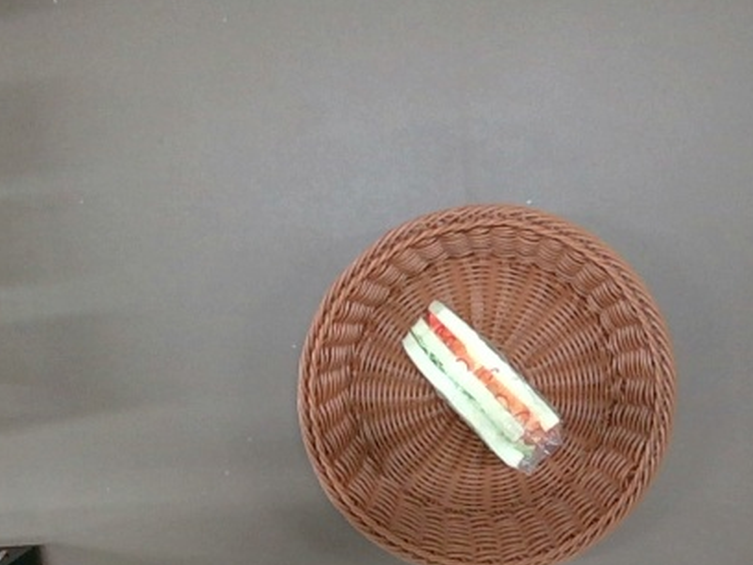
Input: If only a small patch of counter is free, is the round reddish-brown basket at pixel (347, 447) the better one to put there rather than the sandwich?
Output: no
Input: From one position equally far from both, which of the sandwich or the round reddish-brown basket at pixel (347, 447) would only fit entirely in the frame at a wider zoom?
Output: the round reddish-brown basket
